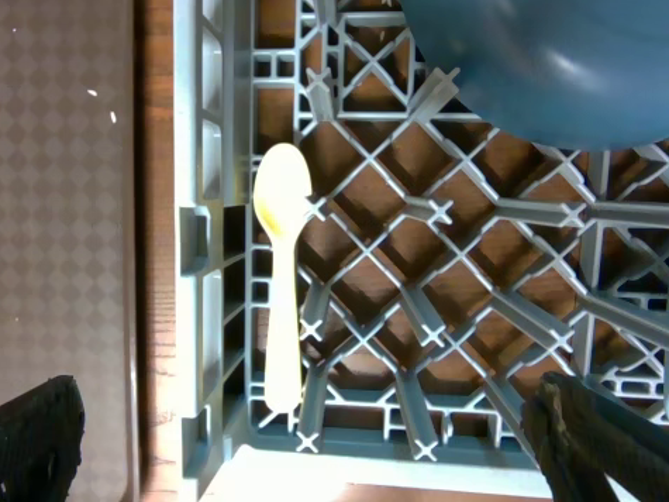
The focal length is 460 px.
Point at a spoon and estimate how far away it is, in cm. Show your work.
Pixel: (282, 189)
Endpoints: (270, 409), (285, 144)
Size in pixels = √((285 - 270)² + (409 - 144)²) = 265 px
True size ≈ 15.7 cm
Depth = focal length · true size / size in pixels = 460 · 15.7 / 265 = 27.3 cm
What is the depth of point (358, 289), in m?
0.29
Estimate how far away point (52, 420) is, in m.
0.08
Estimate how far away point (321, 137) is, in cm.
27.6
